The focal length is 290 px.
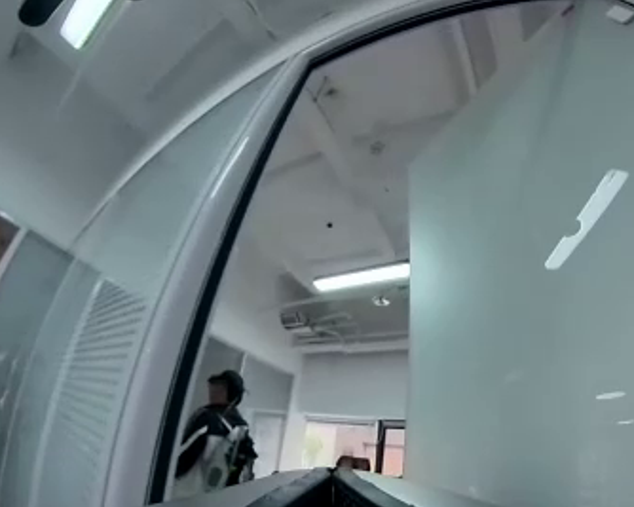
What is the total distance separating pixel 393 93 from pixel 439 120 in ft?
1.30

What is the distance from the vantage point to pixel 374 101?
83.91 inches

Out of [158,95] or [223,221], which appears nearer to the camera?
[223,221]

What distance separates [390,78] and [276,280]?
9.516 feet

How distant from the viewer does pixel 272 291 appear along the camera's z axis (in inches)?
158.83

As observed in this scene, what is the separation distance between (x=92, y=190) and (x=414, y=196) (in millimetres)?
2748

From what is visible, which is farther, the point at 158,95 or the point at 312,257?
the point at 312,257

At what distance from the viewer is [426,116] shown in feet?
6.94

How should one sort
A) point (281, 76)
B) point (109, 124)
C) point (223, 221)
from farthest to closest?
1. point (109, 124)
2. point (281, 76)
3. point (223, 221)

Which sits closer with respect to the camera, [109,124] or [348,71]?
[348,71]

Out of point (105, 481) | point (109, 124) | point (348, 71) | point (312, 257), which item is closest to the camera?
point (105, 481)

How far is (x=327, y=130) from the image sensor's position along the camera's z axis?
2338 mm

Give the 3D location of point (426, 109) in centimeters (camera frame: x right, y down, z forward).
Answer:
(79.2, -111.0, 207.3)

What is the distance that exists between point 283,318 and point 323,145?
101.82 inches

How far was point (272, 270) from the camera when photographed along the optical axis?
4.07 meters

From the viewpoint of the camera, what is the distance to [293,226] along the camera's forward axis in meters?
3.35

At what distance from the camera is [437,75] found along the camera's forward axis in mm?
1849

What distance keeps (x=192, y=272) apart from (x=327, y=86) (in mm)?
2147

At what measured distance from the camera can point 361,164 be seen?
257.7 centimetres

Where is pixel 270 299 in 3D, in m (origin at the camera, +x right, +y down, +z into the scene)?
(-0.655, 0.622, 3.962)

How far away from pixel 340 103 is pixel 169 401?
2347 mm

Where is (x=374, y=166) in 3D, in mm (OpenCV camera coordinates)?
(502, -784, 2567)

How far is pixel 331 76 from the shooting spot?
6.696 ft
